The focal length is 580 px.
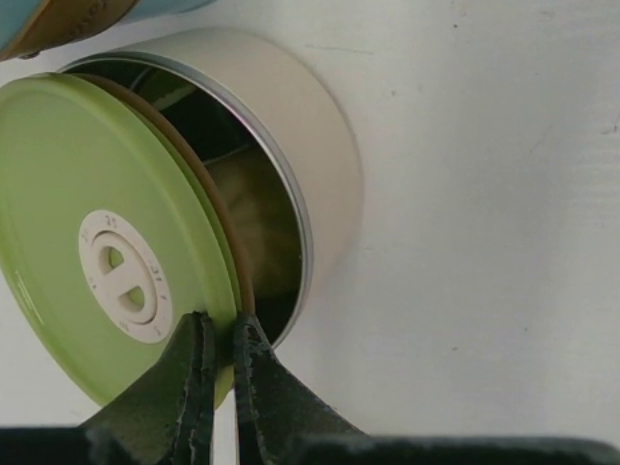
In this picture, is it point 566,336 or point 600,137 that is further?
point 566,336

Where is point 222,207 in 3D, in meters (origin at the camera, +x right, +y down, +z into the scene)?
(-0.022, -0.006, 0.141)

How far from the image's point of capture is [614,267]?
20.5 cm

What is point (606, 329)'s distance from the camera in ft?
0.708

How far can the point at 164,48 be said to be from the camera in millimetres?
169

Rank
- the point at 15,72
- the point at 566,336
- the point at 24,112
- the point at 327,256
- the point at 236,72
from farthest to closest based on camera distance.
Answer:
1. the point at 15,72
2. the point at 566,336
3. the point at 327,256
4. the point at 236,72
5. the point at 24,112

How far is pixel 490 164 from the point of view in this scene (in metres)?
0.204

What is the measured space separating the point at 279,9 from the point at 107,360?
0.133m

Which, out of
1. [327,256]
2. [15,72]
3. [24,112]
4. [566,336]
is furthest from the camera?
[15,72]

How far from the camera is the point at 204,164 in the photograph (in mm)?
149

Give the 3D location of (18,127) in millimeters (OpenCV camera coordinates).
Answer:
(-81, -29, 153)

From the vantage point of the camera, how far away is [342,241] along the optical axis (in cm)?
21.2

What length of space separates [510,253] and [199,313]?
0.412 ft

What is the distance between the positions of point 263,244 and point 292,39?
8.4 centimetres

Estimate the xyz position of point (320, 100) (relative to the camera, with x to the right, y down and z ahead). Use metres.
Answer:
(0.003, -0.045, 0.201)

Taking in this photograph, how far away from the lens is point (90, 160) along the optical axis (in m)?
0.145

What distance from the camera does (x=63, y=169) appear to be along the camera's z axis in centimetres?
15.3

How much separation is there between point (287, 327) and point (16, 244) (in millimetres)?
92

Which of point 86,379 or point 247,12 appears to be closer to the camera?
point 86,379

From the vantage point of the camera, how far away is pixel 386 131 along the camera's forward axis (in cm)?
21.2

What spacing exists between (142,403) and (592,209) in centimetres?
16.7

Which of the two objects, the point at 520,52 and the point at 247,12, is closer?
the point at 520,52

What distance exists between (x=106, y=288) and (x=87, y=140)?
4.7 cm
